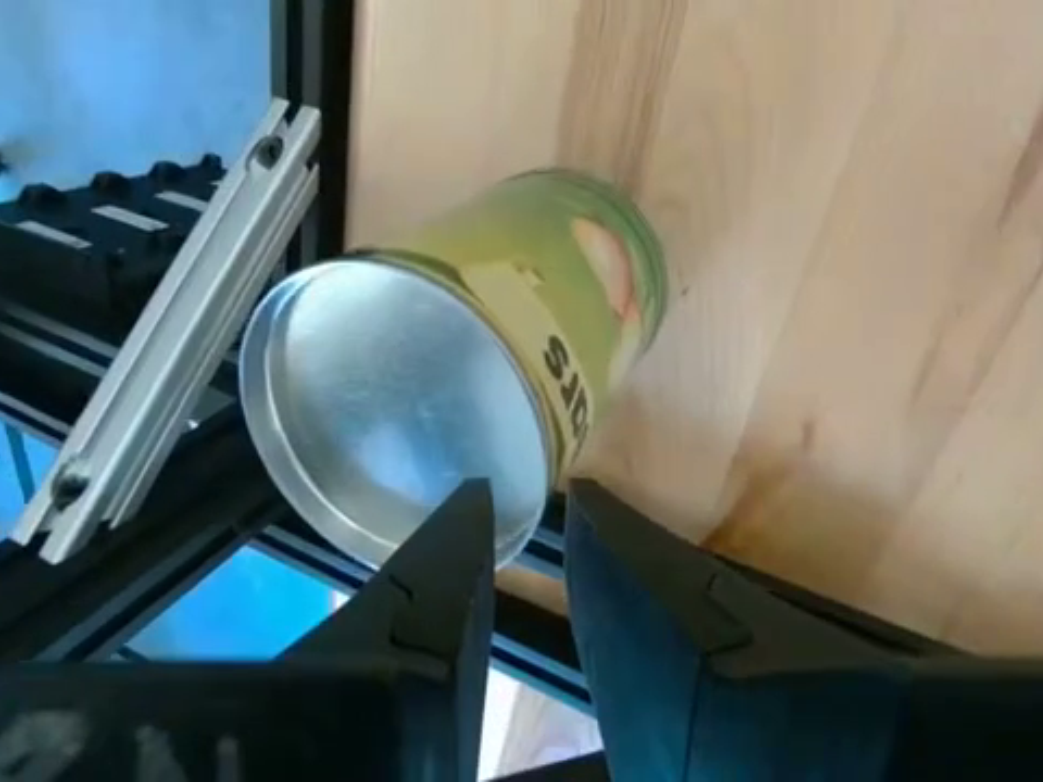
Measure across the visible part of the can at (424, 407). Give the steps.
Real size ≈ 10.6 cm
Endpoints: (271, 475), (663, 302)
Size in pixels = √((663 - 271)² + (475 - 302)²) = 428 px
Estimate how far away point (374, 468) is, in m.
0.143
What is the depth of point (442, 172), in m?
0.211
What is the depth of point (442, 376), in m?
0.124
